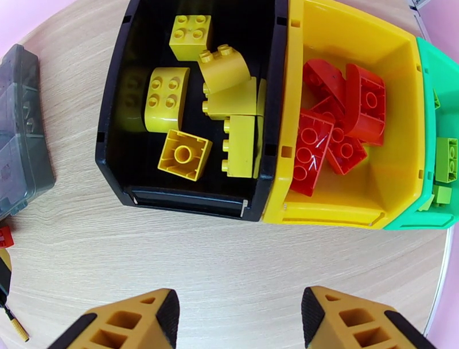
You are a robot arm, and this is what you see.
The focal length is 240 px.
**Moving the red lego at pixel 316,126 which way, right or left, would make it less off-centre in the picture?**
Left

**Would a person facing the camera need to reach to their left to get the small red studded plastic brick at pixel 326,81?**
Yes

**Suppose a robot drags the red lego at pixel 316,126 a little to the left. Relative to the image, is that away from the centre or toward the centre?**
Toward the centre

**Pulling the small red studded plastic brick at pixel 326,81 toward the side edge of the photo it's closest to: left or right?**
Right

